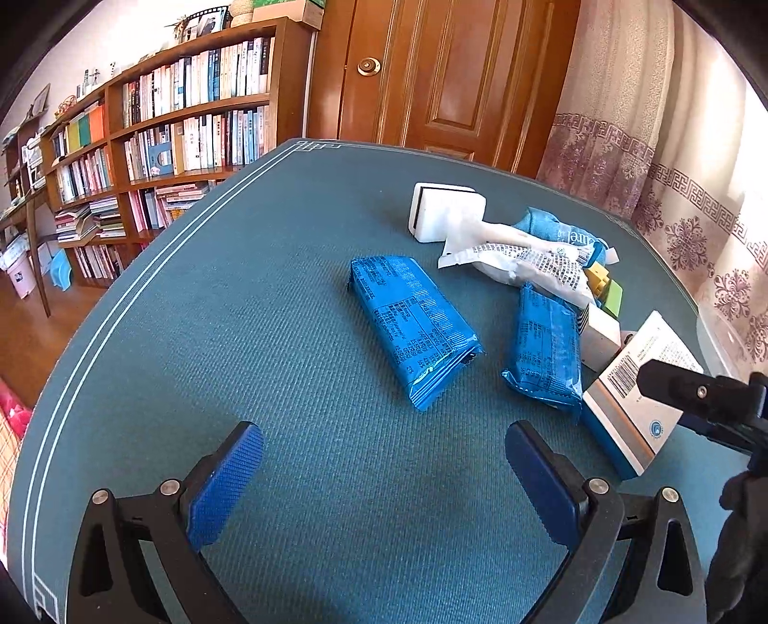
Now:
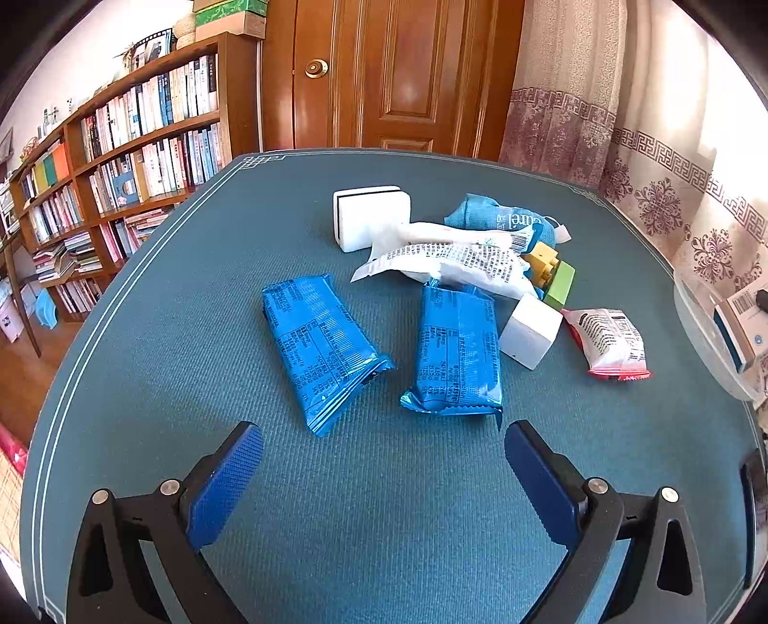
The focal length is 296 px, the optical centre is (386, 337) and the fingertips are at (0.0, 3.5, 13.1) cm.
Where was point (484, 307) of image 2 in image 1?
[570, 313]
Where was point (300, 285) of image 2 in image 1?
[392, 262]
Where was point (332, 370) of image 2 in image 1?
[437, 345]
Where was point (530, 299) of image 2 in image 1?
[594, 308]
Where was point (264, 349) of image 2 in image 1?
[349, 321]
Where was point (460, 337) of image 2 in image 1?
[552, 335]
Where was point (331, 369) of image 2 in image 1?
[436, 344]
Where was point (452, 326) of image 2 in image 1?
[546, 324]
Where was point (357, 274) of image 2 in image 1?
[442, 262]
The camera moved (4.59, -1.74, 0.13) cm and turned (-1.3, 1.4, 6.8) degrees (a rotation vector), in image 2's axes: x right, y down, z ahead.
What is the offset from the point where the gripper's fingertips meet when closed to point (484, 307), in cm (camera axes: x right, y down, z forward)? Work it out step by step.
Same point in image 1: (570, 313)
Lens distortion: too large to triangulate
Depth by eye: about 17.2 cm
Right of the camera: about 6.0 cm
Down from the camera: about -1.8 cm
Offset = (right, down, depth) - fingertips = (6.0, -1.8, 17.2) - (0.0, 3.5, 13.1) = (6.0, -5.3, 4.1) cm
Between the fingers? no
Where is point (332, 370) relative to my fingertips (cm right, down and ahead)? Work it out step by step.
Same point in image 1: (437, 345)
Lens distortion: small
Corrected for the turn = (437, 345) rotated by (1.3, -1.4, -6.8) degrees = (430, 333)
Disparity in x = 430 - 332 = 98 px
Pixels from centre = 430 - 386 = 44 px
Depth = (focal length * move right - pixels from centre * move ahead) / disparity = (296 * 4.59 - 44 * 0.13) / 98 = (1358.64 - 5.72) / 98 = 1352.92 / 98 = 13.8 cm
Right of the camera = (x - centre x) * depth / focal length = (332 - 386) * 13.8 / 296 = -2.5 cm
Down from the camera = (y - centre y) * depth / focal length = (370 - 337) * 13.8 / 296 = 1.5 cm
Offset = (right, down, depth) - fingertips = (-2.5, 1.5, 13.8) - (0.0, 3.5, 13.1) = (-2.5, -2.0, 0.7) cm
Between the fingers? maybe
